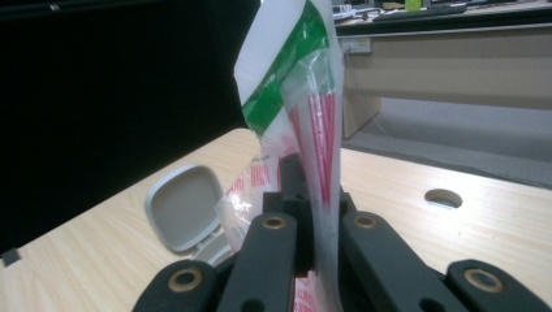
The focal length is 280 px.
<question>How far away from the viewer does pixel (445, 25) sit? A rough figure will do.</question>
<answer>about 43 inches</answer>
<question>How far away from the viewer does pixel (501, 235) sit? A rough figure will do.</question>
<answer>about 14 inches</answer>
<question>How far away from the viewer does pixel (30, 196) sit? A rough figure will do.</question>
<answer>about 41 inches</answer>
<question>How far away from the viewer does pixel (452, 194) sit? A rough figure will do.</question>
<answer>about 17 inches</answer>
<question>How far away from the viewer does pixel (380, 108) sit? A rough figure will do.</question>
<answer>about 92 inches</answer>
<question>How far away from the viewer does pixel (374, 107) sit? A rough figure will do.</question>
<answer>about 87 inches</answer>
